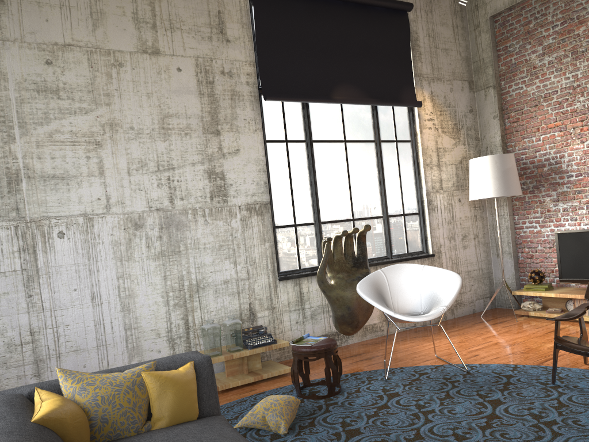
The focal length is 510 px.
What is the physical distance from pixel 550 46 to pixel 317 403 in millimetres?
5726

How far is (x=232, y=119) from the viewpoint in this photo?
5785 millimetres

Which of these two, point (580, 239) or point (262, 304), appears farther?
point (580, 239)

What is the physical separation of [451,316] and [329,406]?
3693 millimetres

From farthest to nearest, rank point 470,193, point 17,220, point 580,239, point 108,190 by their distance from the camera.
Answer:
point 470,193 > point 580,239 > point 108,190 > point 17,220

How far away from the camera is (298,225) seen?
6.28 metres

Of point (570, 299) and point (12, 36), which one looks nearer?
point (12, 36)

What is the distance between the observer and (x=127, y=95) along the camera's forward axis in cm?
521

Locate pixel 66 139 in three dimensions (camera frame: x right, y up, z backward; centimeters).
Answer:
(-219, 94, -490)

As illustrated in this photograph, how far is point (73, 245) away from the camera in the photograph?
4.89 meters

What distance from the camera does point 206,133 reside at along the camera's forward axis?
5623 millimetres

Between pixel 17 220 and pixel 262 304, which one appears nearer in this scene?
pixel 17 220

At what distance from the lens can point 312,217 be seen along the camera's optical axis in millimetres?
6397

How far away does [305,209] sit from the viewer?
6.35 metres

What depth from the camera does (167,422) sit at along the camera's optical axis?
2586 millimetres

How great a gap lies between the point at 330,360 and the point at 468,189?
14.2 ft

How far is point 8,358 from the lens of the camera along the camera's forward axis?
4581 millimetres

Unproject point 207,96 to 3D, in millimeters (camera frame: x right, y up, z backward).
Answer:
(-965, 1562, -5647)

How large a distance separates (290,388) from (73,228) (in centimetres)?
259

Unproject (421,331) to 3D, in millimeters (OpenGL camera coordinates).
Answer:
(1691, -1249, -6795)

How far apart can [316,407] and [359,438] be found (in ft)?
2.53

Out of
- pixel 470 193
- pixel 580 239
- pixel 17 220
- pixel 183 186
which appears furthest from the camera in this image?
pixel 470 193

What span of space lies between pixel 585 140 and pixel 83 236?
6165 millimetres
